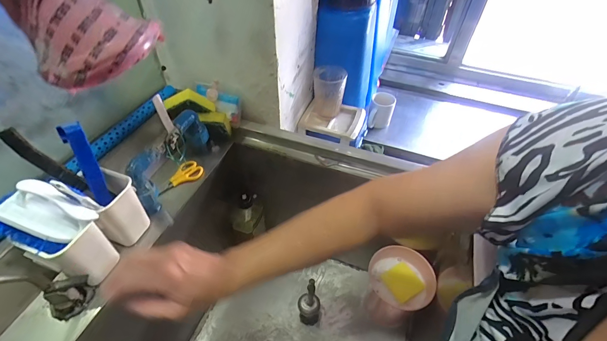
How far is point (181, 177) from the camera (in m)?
0.597
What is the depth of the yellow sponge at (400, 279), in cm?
71.7
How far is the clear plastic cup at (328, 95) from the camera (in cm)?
84.2
